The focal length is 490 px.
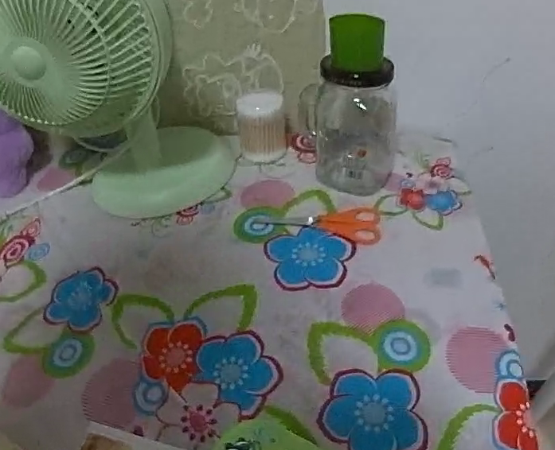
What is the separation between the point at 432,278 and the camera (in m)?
0.432

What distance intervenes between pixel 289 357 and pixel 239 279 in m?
0.098

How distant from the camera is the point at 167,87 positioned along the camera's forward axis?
2.032ft

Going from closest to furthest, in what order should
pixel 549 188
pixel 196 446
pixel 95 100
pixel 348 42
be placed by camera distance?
1. pixel 196 446
2. pixel 95 100
3. pixel 348 42
4. pixel 549 188

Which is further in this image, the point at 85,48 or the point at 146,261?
the point at 146,261

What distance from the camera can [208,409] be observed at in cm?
34.2

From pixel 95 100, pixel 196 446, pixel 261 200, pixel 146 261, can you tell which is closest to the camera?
pixel 196 446

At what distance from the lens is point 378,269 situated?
0.444m

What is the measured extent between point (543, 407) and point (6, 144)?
1026mm

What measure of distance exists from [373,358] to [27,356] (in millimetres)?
302

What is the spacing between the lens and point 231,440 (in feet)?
0.956

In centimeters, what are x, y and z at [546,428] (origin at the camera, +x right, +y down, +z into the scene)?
(69.0, 47.8, 102.4)

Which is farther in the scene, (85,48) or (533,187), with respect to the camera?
(533,187)

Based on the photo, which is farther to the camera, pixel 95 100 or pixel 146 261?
pixel 146 261

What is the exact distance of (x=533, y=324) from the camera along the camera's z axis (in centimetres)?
86.3

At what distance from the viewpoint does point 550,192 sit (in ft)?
2.215

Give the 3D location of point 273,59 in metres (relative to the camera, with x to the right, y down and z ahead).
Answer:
(-0.004, -0.209, 0.590)

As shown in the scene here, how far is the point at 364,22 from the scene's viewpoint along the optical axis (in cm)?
43.0

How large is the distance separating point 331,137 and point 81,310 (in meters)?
0.297

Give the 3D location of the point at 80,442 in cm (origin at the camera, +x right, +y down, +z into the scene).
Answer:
(-15.1, 16.0, 32.3)

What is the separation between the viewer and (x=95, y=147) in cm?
59.6

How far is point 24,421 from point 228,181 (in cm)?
34.1

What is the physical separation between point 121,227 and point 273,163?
194 mm
